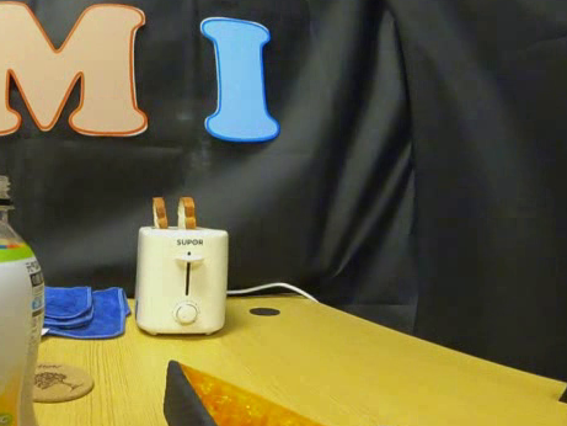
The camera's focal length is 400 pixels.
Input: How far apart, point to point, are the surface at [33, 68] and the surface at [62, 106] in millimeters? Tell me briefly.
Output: Looks like 112 mm.
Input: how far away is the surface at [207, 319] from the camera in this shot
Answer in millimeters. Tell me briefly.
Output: Maybe 519 mm.
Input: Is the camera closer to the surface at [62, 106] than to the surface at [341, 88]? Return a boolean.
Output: true
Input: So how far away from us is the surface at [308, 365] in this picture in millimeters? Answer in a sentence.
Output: The camera is 447 mm from the surface at [308, 365].
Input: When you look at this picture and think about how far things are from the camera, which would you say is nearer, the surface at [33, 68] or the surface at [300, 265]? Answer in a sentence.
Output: That would be the surface at [33, 68].
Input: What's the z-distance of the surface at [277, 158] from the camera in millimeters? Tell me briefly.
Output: 811 mm.
